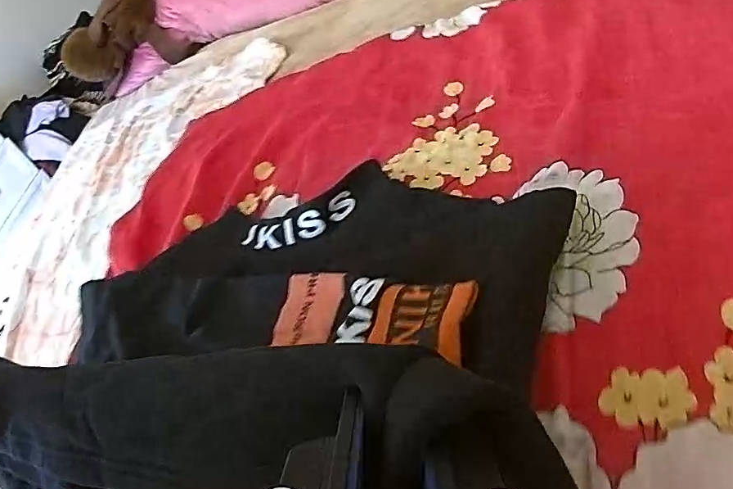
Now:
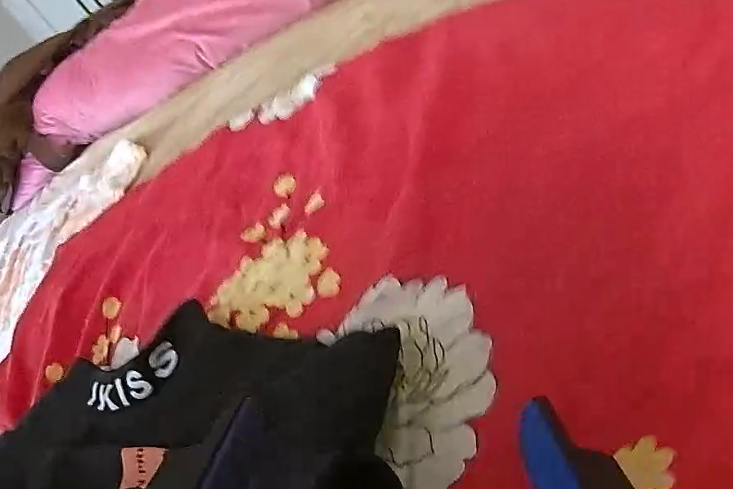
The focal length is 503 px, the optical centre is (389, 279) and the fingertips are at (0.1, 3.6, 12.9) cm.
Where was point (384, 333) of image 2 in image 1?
[565, 194]
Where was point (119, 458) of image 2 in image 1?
[286, 284]
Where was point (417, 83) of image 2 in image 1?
[576, 28]
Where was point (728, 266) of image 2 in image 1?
out of view
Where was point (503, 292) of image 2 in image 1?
[646, 188]
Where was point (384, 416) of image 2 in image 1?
[557, 257]
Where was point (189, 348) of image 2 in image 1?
[369, 196]
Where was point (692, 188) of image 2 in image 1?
out of view
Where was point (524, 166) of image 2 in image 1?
[664, 106]
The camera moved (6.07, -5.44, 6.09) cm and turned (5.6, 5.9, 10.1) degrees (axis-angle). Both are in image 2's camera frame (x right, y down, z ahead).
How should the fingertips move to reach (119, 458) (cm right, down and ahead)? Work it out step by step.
Match in image 1: (286, 284)
Lens distortion: too large to triangulate
Depth by eye ≈ 24.2 cm
Right of the camera ≈ -15.4 cm
Down from the camera ≈ 10.1 cm
From the fingertips = (right, down, depth) - fingertips = (-15.4, 10.1, 24.2) - (0.1, 3.6, 12.9) = (-15.5, 6.5, 11.3) cm
If I closed now, would that point be between the fingertips? no
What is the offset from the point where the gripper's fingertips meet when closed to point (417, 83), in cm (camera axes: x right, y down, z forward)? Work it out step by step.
Match in image 1: (576, 28)
Lens distortion: too large to triangulate
Depth by eye ≈ 32.6 cm
Right of the camera ≈ 1.9 cm
Down from the camera ≈ -13.4 cm
From the fingertips = (right, down, depth) - fingertips = (1.9, -13.4, 32.6) - (0.1, 3.6, 12.9) = (1.8, -17.0, 19.7) cm
If I closed now, would that point be between the fingertips? no
